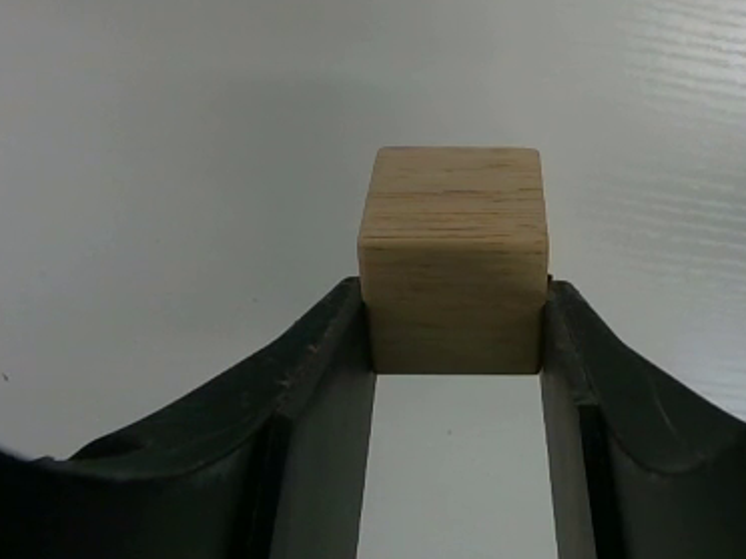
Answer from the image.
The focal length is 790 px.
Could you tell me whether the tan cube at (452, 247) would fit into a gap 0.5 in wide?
nope
